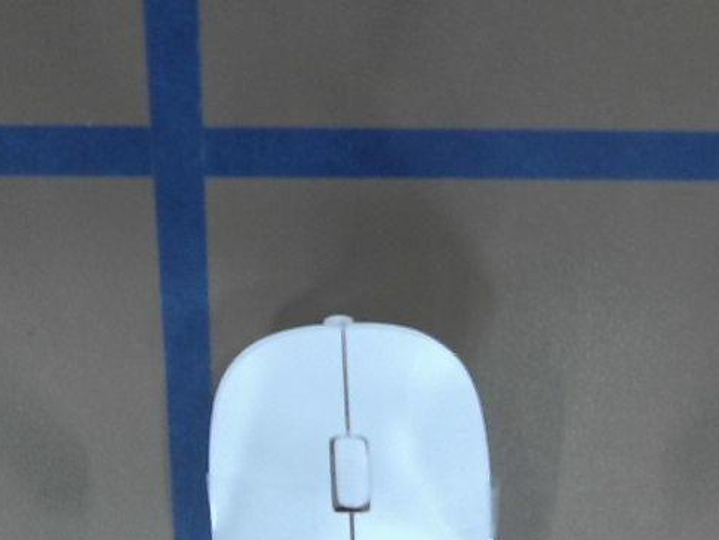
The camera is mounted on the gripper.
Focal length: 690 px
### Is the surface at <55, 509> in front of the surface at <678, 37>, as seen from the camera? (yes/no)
no

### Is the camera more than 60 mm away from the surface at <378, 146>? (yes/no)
yes

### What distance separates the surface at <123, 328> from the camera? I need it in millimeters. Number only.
146

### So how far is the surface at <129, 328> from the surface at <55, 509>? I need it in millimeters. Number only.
52

